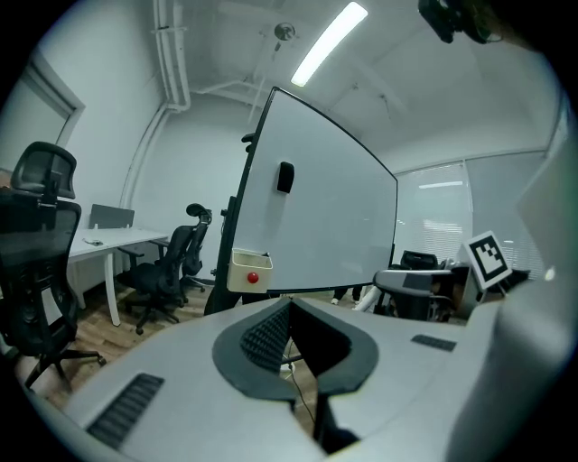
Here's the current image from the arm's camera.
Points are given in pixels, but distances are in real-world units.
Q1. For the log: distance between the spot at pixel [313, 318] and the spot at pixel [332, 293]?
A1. The segment joining the spot at pixel [313, 318] and the spot at pixel [332, 293] has a length of 295.1 cm.

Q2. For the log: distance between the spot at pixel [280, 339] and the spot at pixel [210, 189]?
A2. The segment joining the spot at pixel [280, 339] and the spot at pixel [210, 189] has a length of 233.9 cm.

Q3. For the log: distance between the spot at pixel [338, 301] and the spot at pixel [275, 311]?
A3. The segment joining the spot at pixel [338, 301] and the spot at pixel [275, 311] has a length of 269.0 cm.

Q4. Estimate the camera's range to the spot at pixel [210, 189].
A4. The distance from the camera to the spot at pixel [210, 189] is 193.9 cm.

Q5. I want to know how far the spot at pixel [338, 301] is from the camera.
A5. From the viewpoint of this photo, the spot at pixel [338, 301] is 226.8 cm away.

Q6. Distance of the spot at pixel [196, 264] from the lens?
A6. Along the camera's viewing axis, the spot at pixel [196, 264] is 162.2 cm out.

